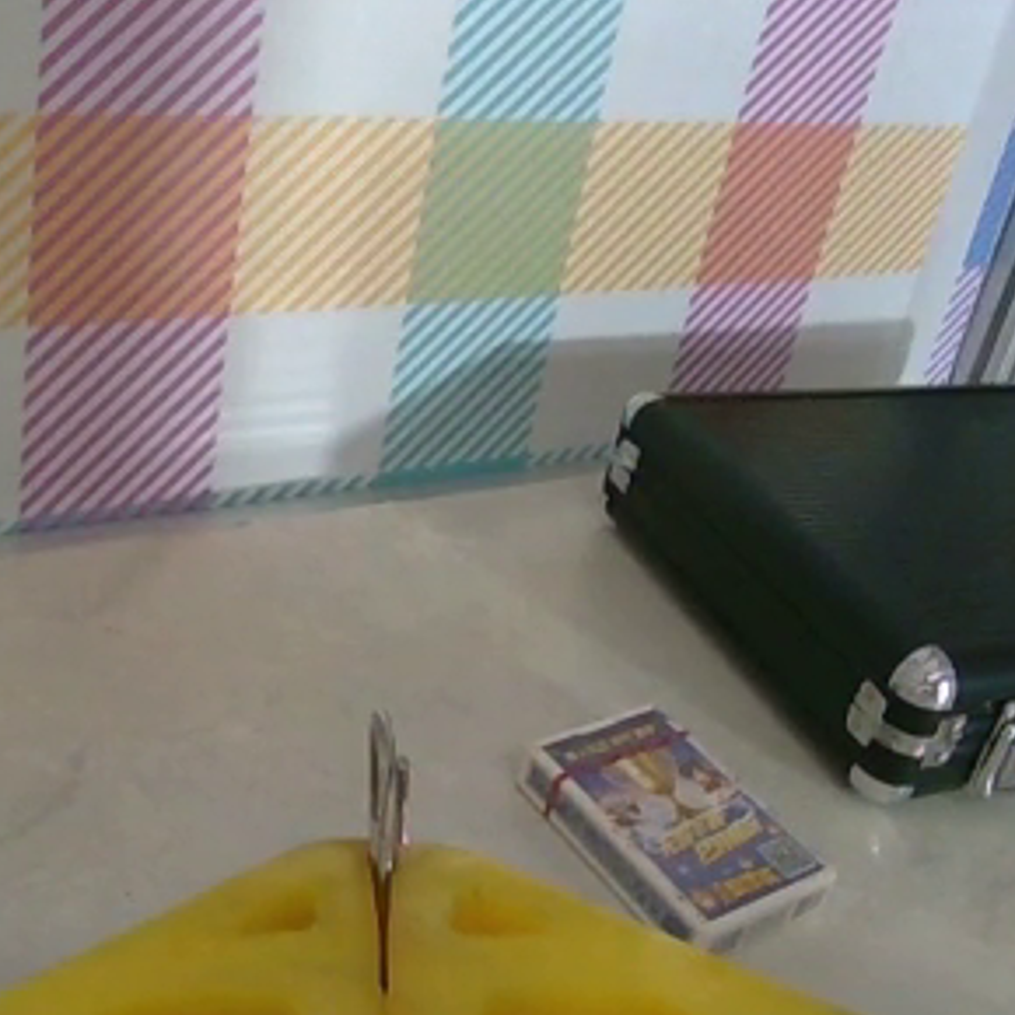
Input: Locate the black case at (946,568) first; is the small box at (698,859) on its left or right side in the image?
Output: Left
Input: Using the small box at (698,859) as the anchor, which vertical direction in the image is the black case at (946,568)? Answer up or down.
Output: Up
